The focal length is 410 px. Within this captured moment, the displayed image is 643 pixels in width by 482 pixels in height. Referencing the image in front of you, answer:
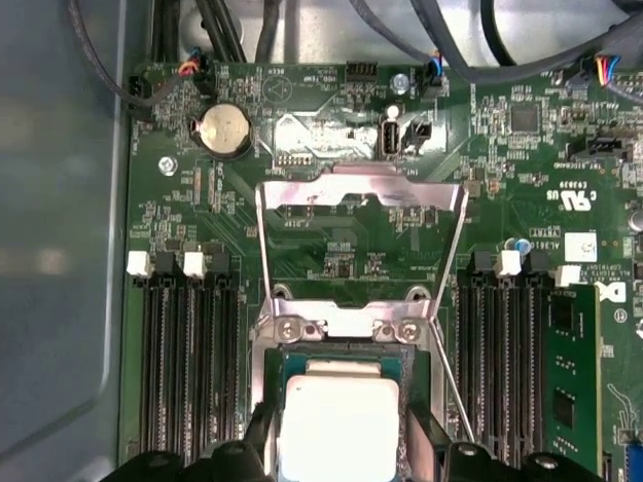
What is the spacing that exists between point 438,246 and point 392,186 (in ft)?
0.100

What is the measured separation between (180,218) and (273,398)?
0.263 feet

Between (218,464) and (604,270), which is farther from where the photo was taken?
(604,270)

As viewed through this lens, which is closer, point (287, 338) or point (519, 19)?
point (287, 338)

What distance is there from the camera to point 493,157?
167mm

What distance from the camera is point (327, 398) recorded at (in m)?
0.147

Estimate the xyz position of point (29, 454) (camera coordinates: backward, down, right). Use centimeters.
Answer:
(-11.4, 6.1, -8.3)

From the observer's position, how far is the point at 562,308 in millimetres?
148

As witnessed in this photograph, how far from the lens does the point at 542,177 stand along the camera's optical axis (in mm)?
167

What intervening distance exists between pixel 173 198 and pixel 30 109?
0.060 meters

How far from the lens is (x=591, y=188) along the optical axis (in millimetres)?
167

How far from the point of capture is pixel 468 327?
161 millimetres

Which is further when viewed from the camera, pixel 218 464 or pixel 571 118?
pixel 571 118

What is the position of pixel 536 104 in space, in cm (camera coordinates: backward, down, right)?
(-16.9, -5.7, 8.9)

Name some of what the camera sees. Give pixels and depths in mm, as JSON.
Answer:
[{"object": "cpu", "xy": [336, 421], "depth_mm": 146}]

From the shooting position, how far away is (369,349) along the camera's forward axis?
0.157 metres

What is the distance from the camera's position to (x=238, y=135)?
16.2 centimetres

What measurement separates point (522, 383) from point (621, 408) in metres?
0.044
